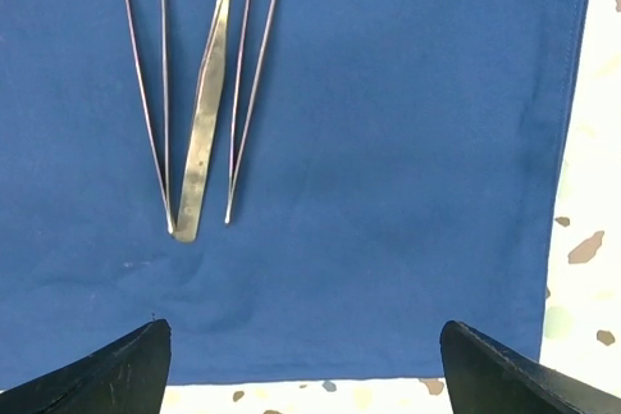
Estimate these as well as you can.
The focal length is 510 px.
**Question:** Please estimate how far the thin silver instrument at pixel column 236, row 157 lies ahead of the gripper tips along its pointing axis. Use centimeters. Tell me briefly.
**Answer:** About 10.4 cm.

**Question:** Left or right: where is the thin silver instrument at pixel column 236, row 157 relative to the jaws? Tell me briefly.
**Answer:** The answer is left.

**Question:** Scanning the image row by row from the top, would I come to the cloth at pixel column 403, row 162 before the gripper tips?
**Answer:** Yes.

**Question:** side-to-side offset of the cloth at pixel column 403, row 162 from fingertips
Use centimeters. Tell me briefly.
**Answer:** That's 4.4 cm right.

